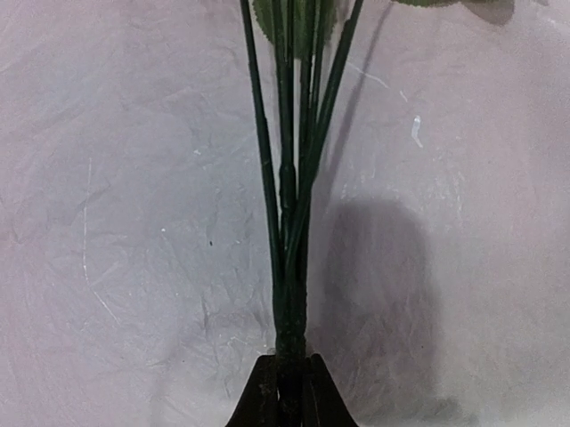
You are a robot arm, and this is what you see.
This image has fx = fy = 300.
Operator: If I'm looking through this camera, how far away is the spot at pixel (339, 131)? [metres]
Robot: ~0.099 metres.
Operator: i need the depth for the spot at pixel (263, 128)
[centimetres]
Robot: ~10.2 centimetres.
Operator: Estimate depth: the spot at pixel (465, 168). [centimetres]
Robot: ~9.5 centimetres.
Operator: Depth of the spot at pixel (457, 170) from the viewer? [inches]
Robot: ~3.8 inches.
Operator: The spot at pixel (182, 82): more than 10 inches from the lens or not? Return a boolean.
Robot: False
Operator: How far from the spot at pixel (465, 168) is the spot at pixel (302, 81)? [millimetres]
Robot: ~65 millimetres.
